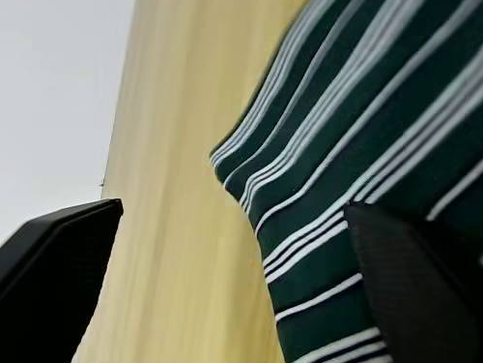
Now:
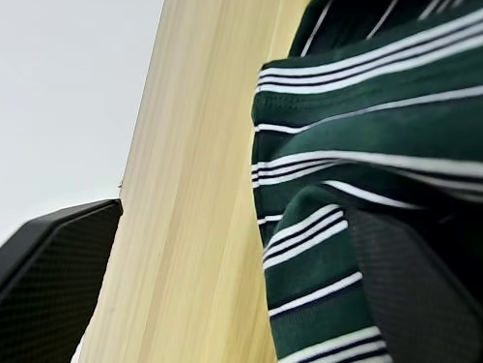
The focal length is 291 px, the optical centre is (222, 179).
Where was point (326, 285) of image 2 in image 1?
moved
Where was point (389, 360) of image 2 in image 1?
on the gripper
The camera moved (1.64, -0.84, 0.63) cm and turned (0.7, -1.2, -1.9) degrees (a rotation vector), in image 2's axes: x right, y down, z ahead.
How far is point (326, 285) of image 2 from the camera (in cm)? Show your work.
Same point in image 1: it moved, so can't triangulate
Depth by eye: about 9.1 cm
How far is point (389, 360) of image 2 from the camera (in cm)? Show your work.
Same point in image 1: it moves with the camera, so can't triangulate
Depth by eye: about 8.3 cm
